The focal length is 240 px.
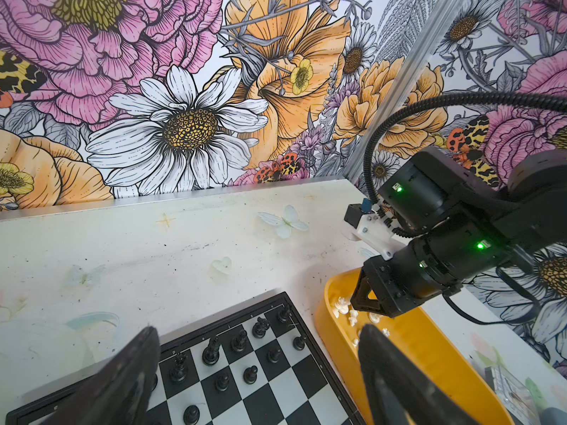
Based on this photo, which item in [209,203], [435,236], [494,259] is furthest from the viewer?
[209,203]

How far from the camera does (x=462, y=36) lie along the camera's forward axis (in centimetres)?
58.6

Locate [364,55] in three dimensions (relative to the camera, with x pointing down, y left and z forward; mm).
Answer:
(-343, -184, 567)

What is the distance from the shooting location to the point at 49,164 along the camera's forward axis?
0.344m

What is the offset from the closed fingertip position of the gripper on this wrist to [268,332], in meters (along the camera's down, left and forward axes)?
(0.105, 0.013, 0.236)

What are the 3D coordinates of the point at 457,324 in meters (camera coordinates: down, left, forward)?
(0.202, -0.334, 0.507)

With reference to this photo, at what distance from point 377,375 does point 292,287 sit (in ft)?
1.118

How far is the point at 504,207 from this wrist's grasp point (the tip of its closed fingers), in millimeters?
240

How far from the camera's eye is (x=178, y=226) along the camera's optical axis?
0.431 meters

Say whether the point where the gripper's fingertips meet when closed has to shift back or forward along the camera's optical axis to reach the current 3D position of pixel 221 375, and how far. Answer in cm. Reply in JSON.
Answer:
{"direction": "forward", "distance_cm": 16.7}

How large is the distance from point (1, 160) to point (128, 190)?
17.6 cm

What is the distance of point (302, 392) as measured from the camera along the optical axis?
296 millimetres

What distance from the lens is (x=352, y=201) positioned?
71.1 centimetres

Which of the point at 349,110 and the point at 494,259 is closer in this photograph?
the point at 494,259

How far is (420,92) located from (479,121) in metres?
0.156

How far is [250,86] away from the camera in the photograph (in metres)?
0.455

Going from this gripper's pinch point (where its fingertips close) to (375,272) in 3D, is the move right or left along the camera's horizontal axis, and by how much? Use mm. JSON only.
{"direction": "right", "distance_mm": 122}

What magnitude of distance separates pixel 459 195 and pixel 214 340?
0.283 m

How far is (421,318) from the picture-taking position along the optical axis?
0.398 m

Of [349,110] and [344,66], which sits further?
[349,110]

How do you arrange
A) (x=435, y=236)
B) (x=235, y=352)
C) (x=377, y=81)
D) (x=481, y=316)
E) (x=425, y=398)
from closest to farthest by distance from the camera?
(x=425, y=398) → (x=435, y=236) → (x=235, y=352) → (x=481, y=316) → (x=377, y=81)

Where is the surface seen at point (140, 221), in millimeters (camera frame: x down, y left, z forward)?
(15, 260, 408)

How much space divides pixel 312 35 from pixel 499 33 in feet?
1.348

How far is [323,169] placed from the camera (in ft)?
2.568

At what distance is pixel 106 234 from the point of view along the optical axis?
1.204 feet

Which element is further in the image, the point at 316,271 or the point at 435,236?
the point at 316,271

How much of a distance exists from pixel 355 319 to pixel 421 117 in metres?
0.552
